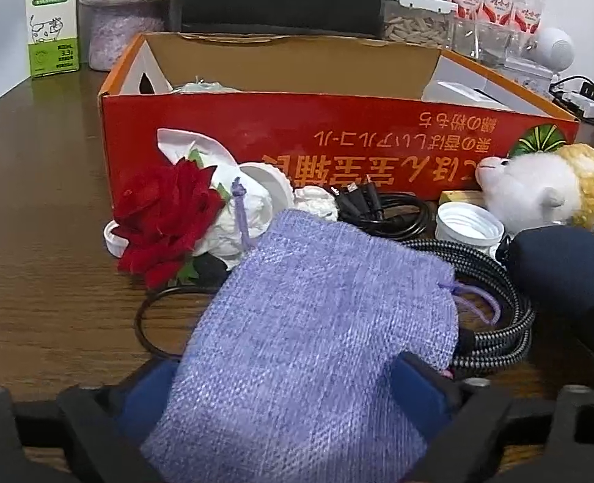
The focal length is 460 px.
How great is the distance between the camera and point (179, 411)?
13.1cm

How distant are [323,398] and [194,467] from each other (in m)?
0.05

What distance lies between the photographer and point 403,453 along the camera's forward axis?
0.419ft

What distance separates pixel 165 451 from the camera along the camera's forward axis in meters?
0.12

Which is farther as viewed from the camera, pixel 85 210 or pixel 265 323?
pixel 85 210

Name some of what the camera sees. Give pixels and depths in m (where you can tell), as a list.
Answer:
- coiled black-and-white braided cable [516,315]
- lavender woven drawstring pouch [313,348]: 0.157 m
- white ribbed plastic lid [469,225]: 0.254 m
- red artificial rose [170,220]: 0.189 m
- thin black ring [151,323]
- open red cardboard box [338,145]: 0.264 m

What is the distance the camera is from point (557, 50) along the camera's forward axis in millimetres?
644

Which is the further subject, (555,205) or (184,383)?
(555,205)

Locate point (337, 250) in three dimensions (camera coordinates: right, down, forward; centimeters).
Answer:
(1.8, 0.4, 20.4)

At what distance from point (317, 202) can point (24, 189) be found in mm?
205

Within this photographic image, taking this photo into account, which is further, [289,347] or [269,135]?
[269,135]

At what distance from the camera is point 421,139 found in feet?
0.90

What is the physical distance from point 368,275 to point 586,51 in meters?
0.85

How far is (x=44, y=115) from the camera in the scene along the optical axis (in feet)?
1.33

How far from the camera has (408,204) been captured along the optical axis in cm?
28.0

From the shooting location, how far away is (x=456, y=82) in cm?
45.0

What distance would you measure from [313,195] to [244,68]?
0.26 m

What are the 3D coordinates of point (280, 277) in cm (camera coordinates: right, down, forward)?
(-0.7, 1.5, 18.6)
